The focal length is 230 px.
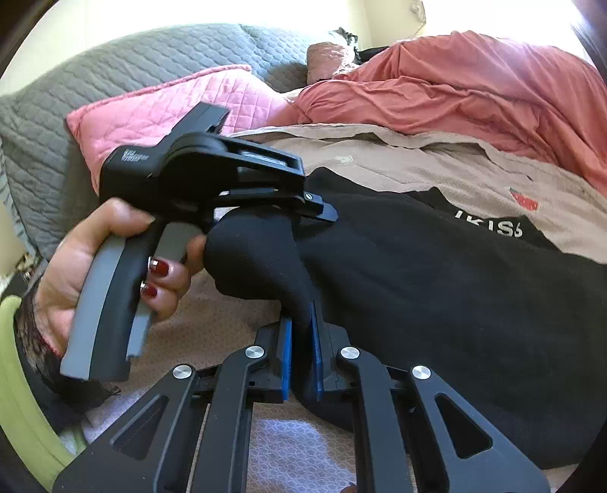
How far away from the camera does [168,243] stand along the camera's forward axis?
116mm

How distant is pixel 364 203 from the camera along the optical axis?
0.207m

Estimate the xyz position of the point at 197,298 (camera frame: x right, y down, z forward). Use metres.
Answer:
(-0.087, 0.041, 0.179)

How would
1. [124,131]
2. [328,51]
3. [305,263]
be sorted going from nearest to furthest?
1. [305,263]
2. [124,131]
3. [328,51]

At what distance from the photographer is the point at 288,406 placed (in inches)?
4.24

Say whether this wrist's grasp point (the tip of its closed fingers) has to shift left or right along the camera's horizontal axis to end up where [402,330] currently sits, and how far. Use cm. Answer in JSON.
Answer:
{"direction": "right", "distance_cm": 5.5}

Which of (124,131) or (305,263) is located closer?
(305,263)

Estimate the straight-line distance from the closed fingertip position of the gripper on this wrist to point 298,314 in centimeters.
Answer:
2.5

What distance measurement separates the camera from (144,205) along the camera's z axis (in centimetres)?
10.8

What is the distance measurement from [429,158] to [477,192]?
13.6 centimetres

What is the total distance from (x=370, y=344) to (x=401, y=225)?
0.107 m

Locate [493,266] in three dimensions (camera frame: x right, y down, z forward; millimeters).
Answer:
(148, 13, 134)

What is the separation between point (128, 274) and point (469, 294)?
0.661 feet

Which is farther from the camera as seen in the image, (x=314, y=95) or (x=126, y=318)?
(x=314, y=95)

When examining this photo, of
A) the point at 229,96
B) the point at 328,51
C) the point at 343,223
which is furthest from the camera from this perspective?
the point at 328,51

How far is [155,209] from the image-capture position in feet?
0.372

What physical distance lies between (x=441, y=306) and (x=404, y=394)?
0.255 ft

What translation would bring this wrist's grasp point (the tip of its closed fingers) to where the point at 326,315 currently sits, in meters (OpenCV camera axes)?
(0.014, 0.004, 0.009)

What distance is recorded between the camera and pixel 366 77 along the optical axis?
540 mm

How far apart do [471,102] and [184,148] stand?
549 mm

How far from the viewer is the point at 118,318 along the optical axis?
8.3 centimetres

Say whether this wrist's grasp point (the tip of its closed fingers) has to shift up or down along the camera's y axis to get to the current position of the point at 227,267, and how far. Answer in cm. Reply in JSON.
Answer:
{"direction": "up", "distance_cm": 2.8}

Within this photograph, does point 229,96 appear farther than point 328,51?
No

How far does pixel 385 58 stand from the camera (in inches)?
17.59

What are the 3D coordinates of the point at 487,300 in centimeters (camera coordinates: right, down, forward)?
(12.2, 3.3, 11.4)

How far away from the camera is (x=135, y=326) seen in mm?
90

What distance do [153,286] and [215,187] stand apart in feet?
0.204
